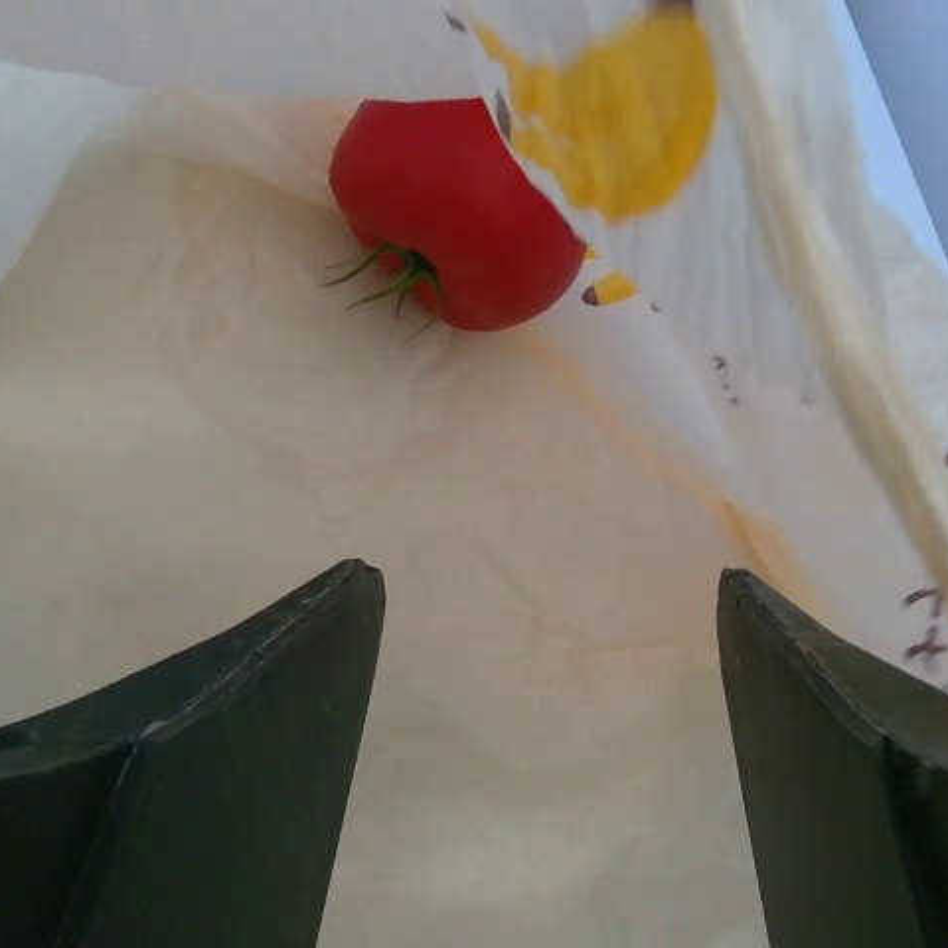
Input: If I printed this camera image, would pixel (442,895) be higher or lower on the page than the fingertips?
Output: lower
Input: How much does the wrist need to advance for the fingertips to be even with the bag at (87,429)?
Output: 6.5 cm
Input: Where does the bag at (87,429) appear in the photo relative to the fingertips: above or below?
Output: above
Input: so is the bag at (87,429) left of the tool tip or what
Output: yes
